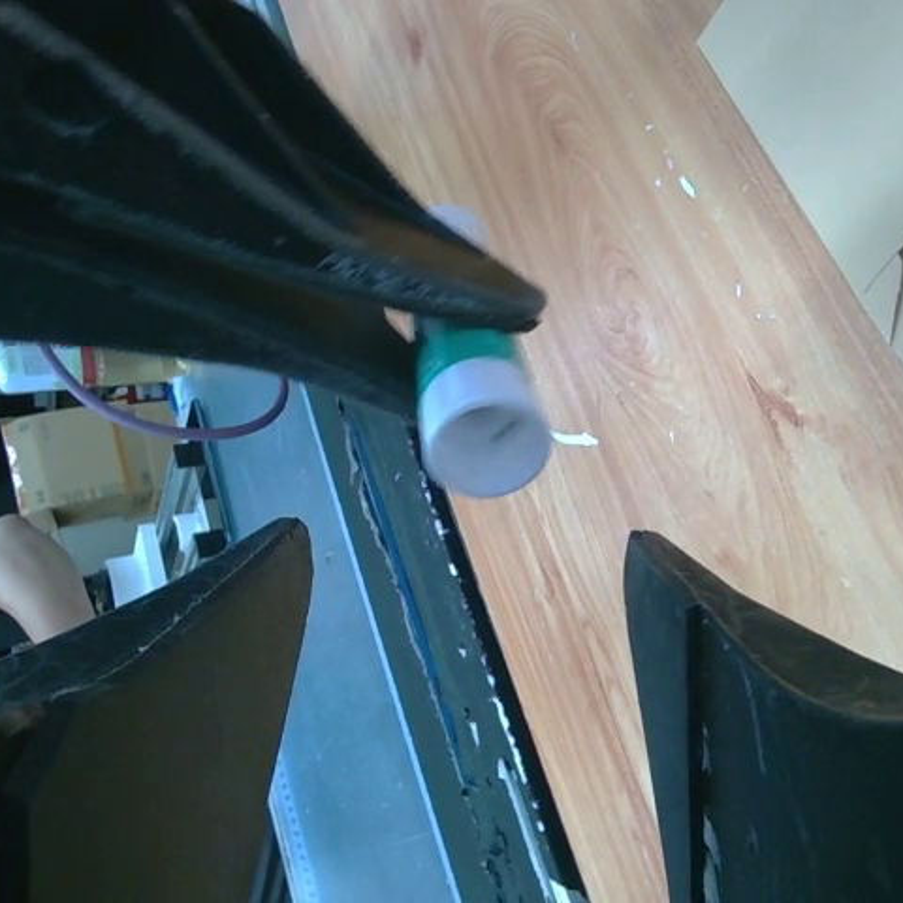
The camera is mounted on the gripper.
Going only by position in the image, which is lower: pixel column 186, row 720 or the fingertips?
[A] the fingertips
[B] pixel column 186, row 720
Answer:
[B]
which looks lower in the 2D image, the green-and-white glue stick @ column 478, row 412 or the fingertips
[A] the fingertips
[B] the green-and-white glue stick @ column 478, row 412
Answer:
[A]
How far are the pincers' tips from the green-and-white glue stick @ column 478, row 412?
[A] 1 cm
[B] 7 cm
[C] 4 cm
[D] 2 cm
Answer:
[C]
